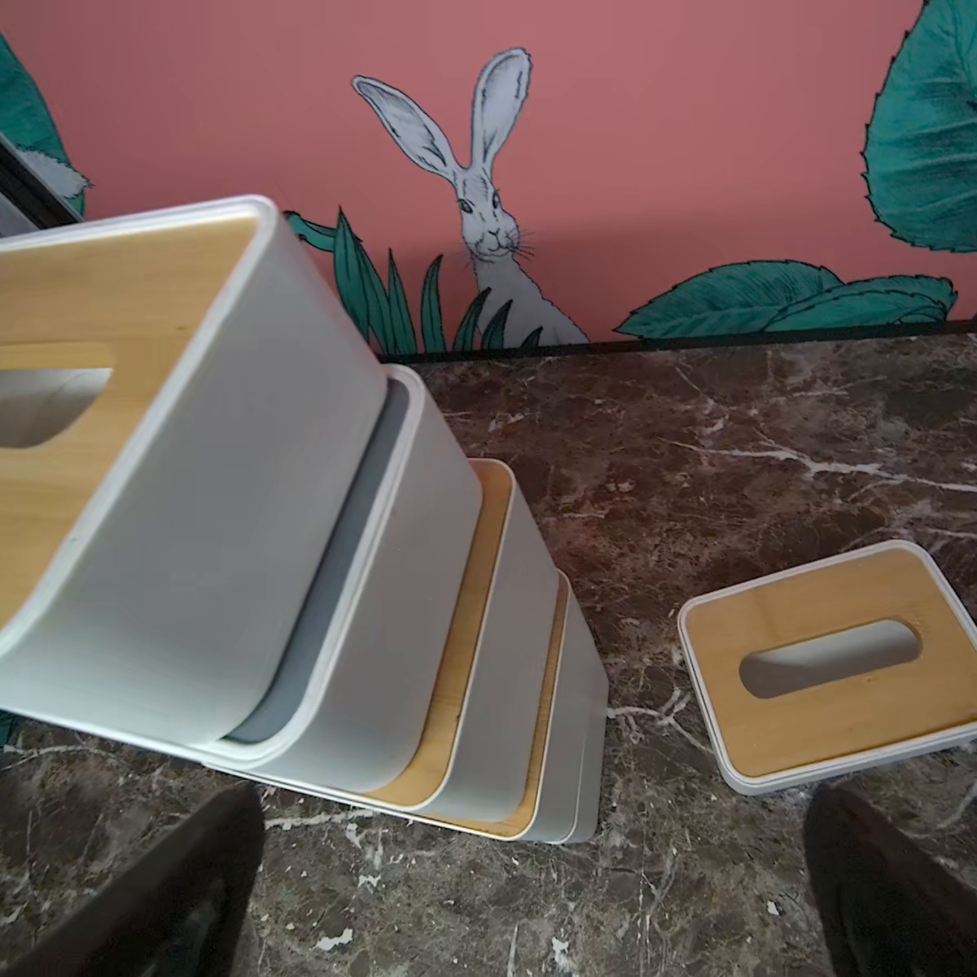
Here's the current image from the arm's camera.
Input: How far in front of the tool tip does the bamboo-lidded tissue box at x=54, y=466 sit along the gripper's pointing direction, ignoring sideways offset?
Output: 0.043 m
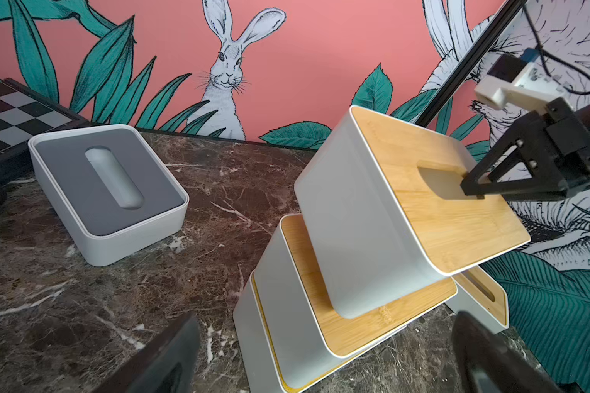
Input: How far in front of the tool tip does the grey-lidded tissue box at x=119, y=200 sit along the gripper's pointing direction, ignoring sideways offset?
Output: 0.232 m
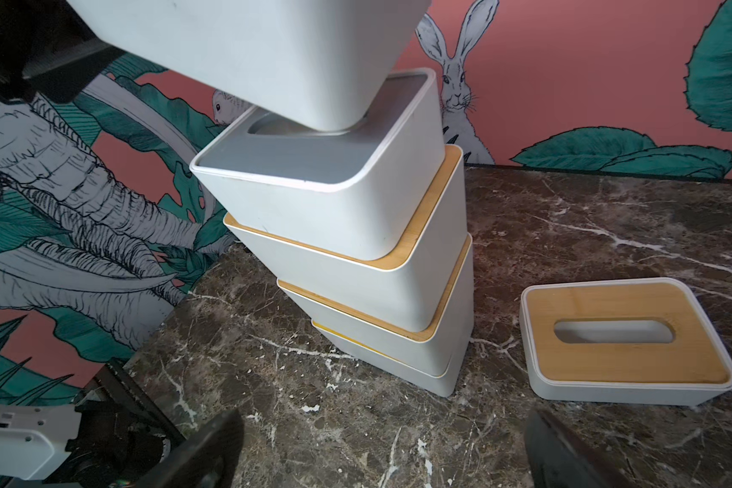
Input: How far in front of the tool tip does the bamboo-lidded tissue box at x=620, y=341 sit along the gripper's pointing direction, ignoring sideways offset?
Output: 0.206 m
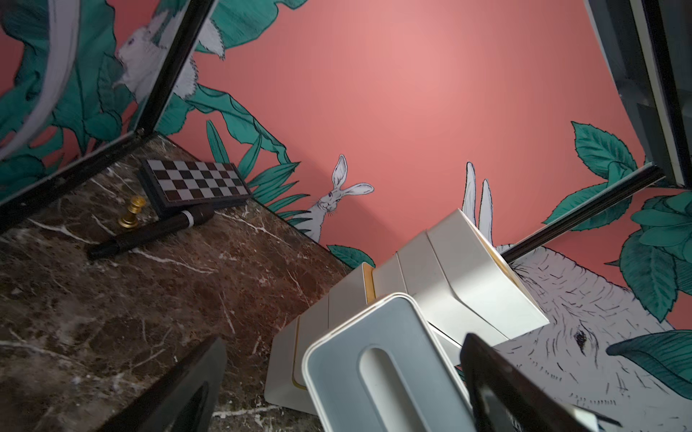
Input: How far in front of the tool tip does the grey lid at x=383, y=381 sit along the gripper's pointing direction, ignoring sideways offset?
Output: 0.071 m
